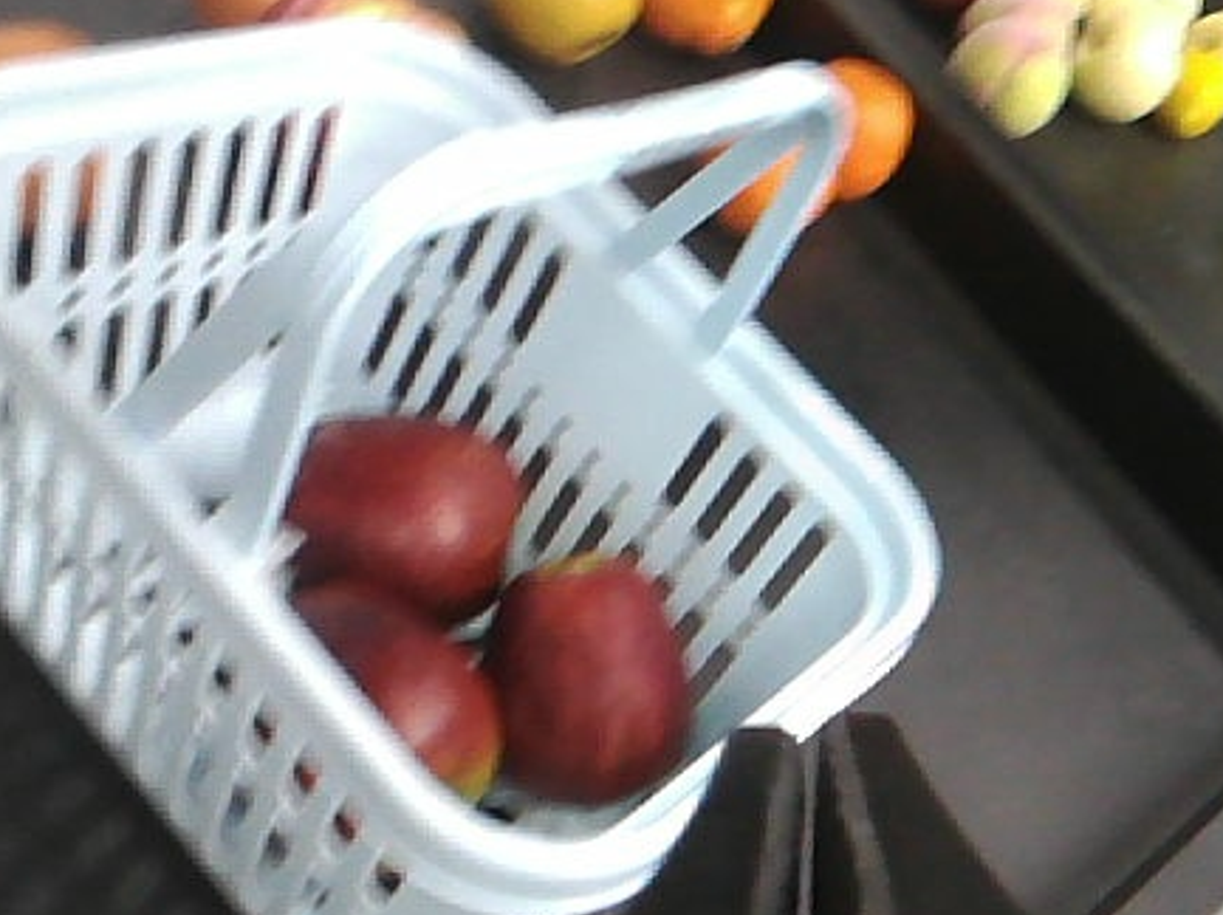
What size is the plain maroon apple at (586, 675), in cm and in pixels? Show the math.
True size ≈ 7.9 cm
Edges: (564, 560), (612, 801)
Apparent size = sqrt((612 - 564)^2 + (801 - 560)^2) = 246 px
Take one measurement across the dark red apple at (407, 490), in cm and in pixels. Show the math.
True size ≈ 5.8 cm
Edges: (381, 589), (426, 420)
Apparent size = sqrt((426 - 381)^2 + (589 - 420)^2) = 175 px
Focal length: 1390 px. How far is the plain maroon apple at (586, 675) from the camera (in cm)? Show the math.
Distance = focal length * true size / apparent size = 1390 * 7.9 / 246 = 44.6 cm
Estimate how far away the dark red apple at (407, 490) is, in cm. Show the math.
Distance = focal length * true size / apparent size = 1390 * 5.8 / 175 = 46.1 cm
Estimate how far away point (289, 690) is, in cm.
31.3
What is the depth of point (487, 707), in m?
0.43
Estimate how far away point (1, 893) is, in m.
0.39
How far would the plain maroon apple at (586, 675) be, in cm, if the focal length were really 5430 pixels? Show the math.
Distance = focal length * true size / apparent size = 5430 * 7.9 / 246 = 174.4 cm
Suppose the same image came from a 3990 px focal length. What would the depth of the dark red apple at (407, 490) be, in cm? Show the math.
Distance = focal length * true size / apparent size = 3990 * 5.8 / 175 = 132.2 cm
